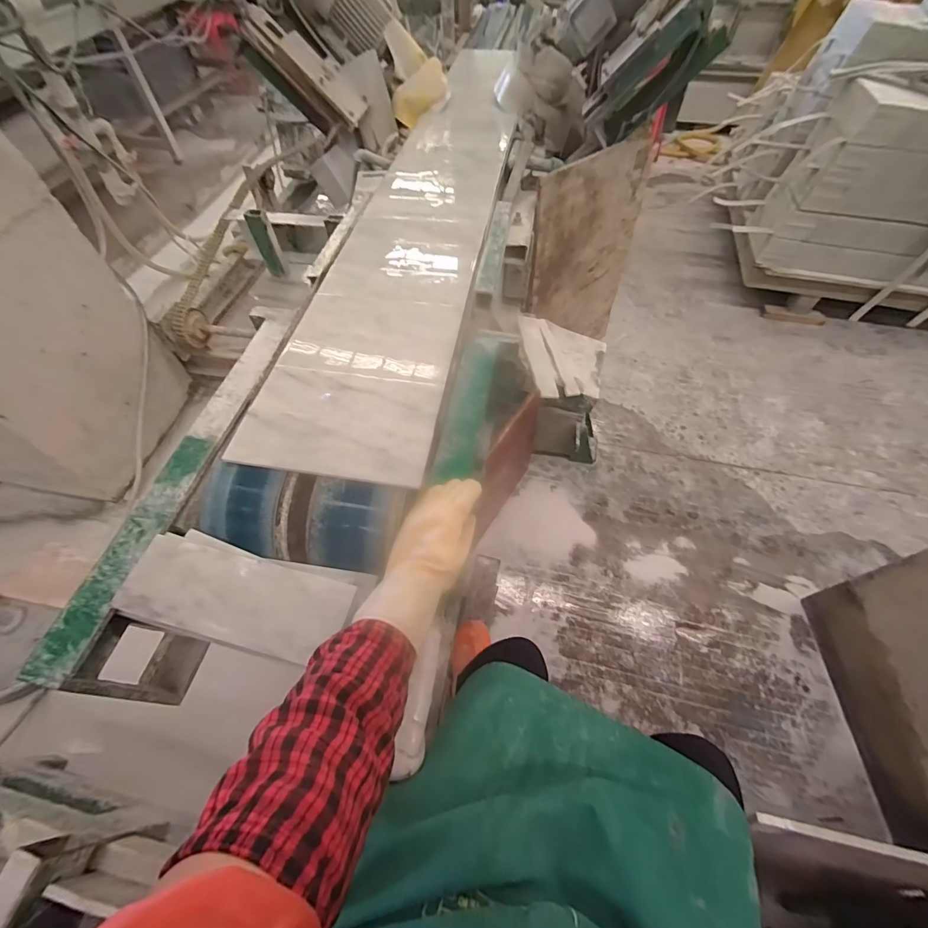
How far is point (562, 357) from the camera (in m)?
1.24
